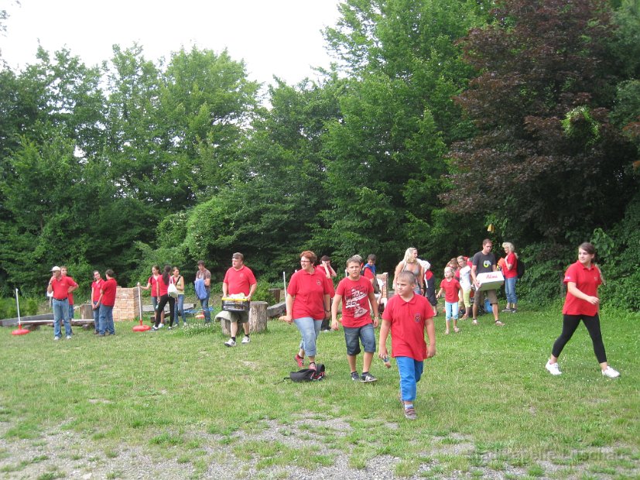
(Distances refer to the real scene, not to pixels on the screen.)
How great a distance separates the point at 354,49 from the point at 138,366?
2270cm

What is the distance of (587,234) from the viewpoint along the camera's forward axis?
52.7 ft

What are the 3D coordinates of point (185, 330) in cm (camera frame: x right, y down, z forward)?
(-350, 234, 1488)

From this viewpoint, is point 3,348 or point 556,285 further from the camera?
point 556,285

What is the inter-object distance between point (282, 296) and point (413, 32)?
12.5 m

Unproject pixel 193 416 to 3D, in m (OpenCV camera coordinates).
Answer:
(-1.45, 2.01, 6.54)

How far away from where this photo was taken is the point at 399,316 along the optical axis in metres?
6.29

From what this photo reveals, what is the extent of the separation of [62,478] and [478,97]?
14.3 metres

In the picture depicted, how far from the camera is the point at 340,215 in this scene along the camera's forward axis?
26016mm

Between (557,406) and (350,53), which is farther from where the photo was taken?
(350,53)

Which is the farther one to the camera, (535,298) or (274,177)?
(274,177)

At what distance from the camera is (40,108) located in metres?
35.2

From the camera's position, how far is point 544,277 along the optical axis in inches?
659

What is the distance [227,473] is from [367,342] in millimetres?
3305

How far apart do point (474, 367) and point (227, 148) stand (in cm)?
2831

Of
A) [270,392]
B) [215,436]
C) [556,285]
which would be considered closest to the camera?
[215,436]

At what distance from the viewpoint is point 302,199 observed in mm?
28719

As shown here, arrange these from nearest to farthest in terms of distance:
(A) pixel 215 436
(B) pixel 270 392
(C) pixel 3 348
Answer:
(A) pixel 215 436 → (B) pixel 270 392 → (C) pixel 3 348

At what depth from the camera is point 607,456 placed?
470 centimetres

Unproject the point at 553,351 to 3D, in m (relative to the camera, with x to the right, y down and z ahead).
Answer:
(3.19, 1.52, 7.81)

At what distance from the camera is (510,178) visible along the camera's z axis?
15.1m

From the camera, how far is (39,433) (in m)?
6.15

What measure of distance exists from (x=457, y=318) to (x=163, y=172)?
26636 millimetres
